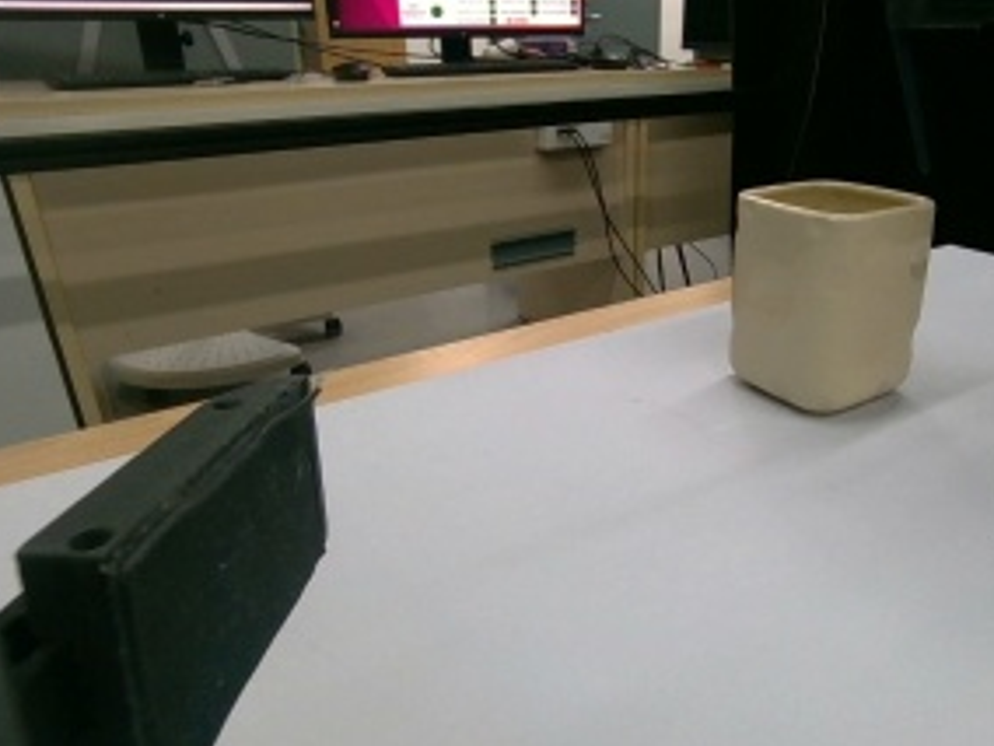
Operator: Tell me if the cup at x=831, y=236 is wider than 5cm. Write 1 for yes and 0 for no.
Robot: 1
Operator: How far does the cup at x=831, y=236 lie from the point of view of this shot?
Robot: I'd say 35.7cm.
